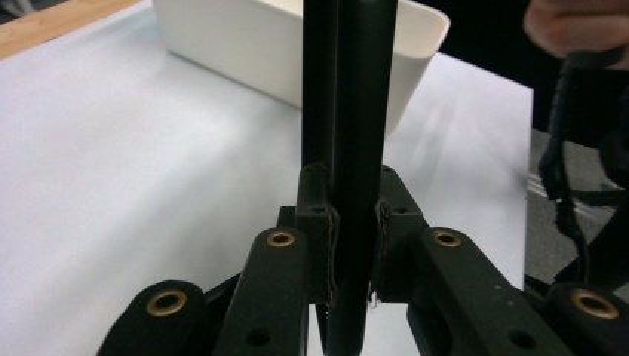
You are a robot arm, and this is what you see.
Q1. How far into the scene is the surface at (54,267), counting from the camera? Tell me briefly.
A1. I'd estimate 19.8 cm.

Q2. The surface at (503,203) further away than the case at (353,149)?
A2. yep

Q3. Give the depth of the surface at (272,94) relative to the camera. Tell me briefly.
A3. I'd say 32.3 cm.

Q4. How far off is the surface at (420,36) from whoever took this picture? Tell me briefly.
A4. 30.3 cm.

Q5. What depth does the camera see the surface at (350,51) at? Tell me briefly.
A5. 6.7 cm, roughly.

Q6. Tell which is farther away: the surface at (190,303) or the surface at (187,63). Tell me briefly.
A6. It's the surface at (187,63).

